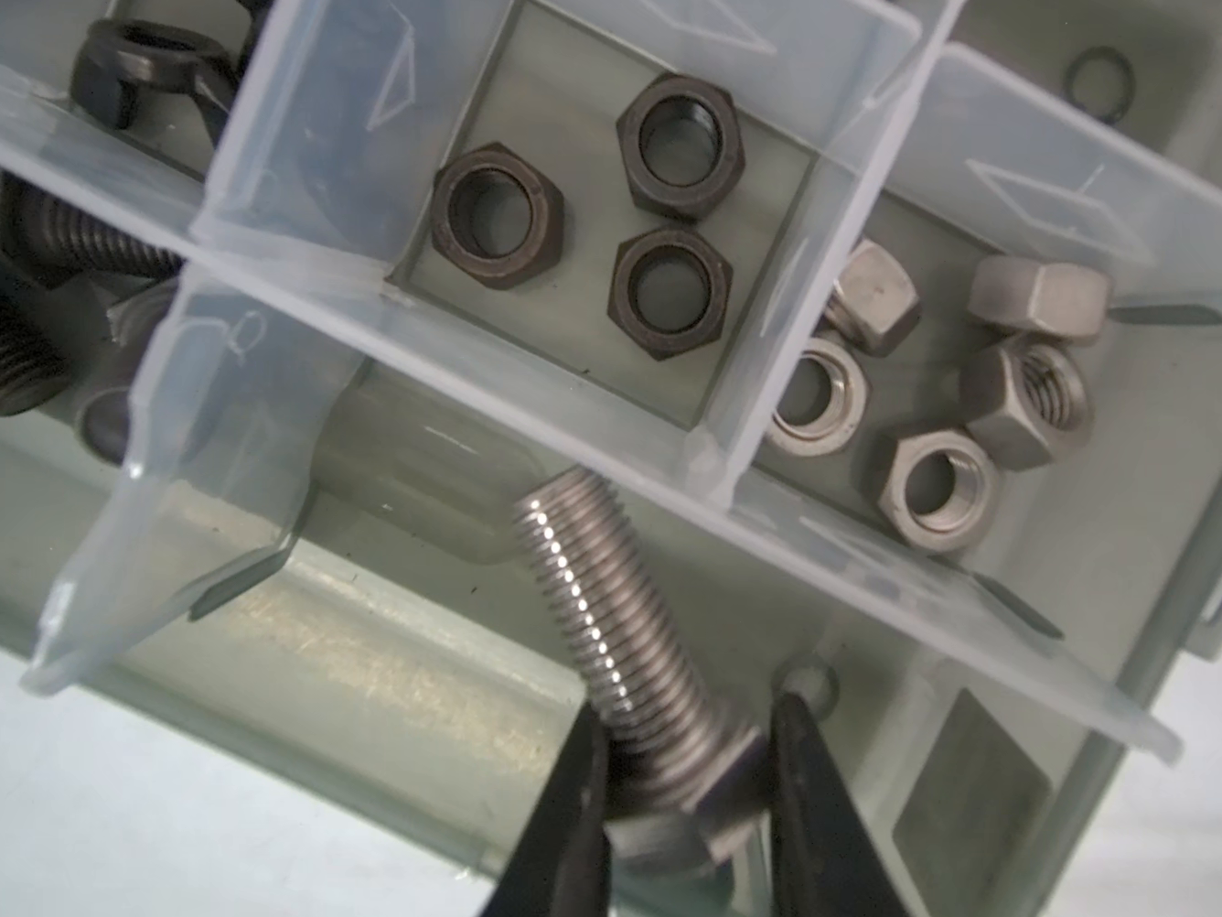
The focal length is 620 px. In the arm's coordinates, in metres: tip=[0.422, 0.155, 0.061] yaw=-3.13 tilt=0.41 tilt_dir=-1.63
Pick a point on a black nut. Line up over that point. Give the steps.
Black nut: pixel (686, 101)
Spot straight below the gripper: (680, 736)
Offset right in the image ≈ 0.003 m
Offset up in the image ≈ 0.100 m
Image right, in the arm's axes = (cos(yaw), sin(yaw)) = (cos(-3.13), sin(-3.13)) = (-1.000, -0.012)
Image up, in the arm's axes = (-sin(yaw), cos(yaw)) = (0.012, -1.000)
Move = offset right × image right + offset up × image up = 0.003 × (-1.000, -0.012) + 0.100 × (0.012, -1.000) = (-0.002, -0.100) m
Target = tip + move = (0.422, 0.155) + (-0.002, -0.100) = (0.420, 0.055) m
Length of the move = √((-0.002)² + (-0.100)²) = 0.100 m
Lined up already (within 0.02 m)? 0.100 ≥ 0.02, so no
